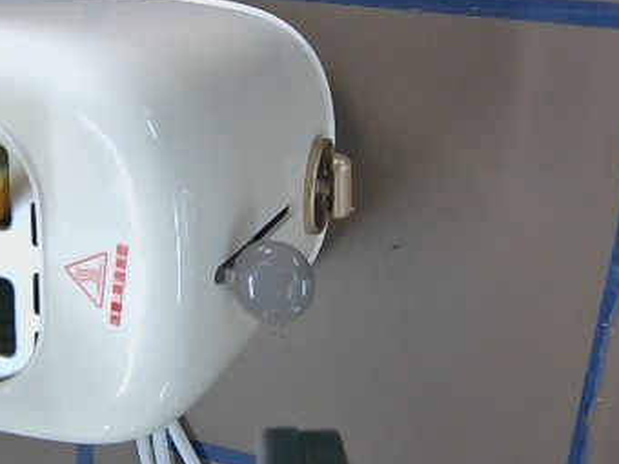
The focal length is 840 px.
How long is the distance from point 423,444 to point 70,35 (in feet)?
0.863

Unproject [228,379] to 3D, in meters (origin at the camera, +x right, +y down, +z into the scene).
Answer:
(-0.041, 0.074, 0.427)

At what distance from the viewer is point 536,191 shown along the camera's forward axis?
35.8cm

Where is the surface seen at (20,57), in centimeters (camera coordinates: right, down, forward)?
(-8.0, -4.8, 22.6)

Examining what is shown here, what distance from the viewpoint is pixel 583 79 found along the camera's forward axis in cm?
33.9

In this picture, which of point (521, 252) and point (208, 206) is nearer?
point (208, 206)

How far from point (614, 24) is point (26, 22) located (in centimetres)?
22.0

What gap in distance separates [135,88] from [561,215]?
204mm

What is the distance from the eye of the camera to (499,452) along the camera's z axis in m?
0.401

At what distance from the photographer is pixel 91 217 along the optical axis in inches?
8.97

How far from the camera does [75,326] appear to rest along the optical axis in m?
0.241

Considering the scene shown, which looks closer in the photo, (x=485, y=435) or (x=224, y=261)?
(x=224, y=261)

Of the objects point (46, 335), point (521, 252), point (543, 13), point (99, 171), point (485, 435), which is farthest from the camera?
point (485, 435)

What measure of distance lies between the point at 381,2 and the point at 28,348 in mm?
199

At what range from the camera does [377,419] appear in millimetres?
412

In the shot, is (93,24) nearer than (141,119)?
No

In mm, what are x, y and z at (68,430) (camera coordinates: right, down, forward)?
(-74, 60, 256)

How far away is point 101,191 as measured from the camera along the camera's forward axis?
8.85 inches

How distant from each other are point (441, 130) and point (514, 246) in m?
0.059

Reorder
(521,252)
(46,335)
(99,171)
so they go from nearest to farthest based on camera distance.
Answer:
(99,171), (46,335), (521,252)

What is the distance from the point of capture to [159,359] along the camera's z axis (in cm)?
24.0

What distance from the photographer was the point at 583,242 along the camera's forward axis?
0.360m

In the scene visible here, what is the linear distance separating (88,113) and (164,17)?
93 mm
